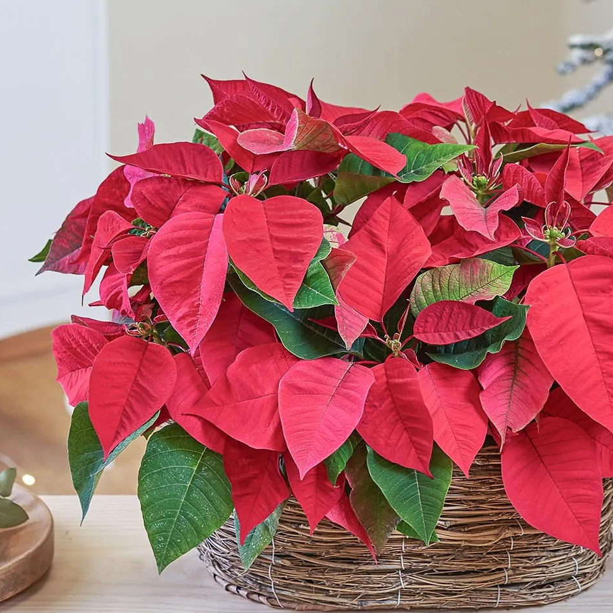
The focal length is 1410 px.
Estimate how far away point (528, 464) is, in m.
0.978
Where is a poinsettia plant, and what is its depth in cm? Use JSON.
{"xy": [385, 313], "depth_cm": 97.6}
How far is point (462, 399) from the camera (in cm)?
96.2
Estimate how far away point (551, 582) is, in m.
1.075
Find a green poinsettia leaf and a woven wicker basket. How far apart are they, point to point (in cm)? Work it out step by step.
Green poinsettia leaf: pixel (182, 493), depth ≈ 95.7 cm
Woven wicker basket: pixel (415, 568), depth ≈ 104.5 cm
Difference across the image ≈ 17.3 cm
Depth difference = 104.5 − 95.7 = 8.8 cm
Distance = √(difference across the image² + depth difference²) = √(17.3² + 8.8²) = 19.4 cm
